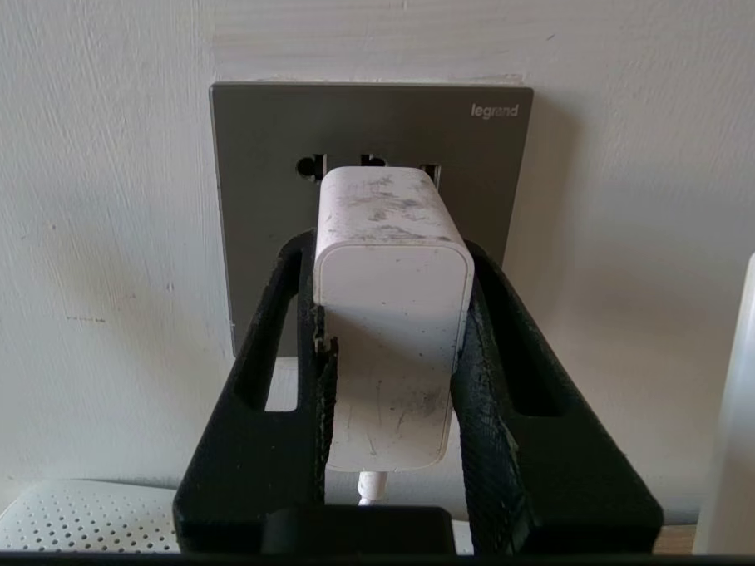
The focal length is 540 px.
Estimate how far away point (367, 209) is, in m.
0.11
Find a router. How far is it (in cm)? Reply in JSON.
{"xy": [79, 515], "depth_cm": 20.3}
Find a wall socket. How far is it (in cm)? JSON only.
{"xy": [268, 176], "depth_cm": 16.1}
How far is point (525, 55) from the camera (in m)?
0.15
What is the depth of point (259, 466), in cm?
7.2
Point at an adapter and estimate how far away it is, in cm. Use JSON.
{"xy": [392, 299], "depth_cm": 10.3}
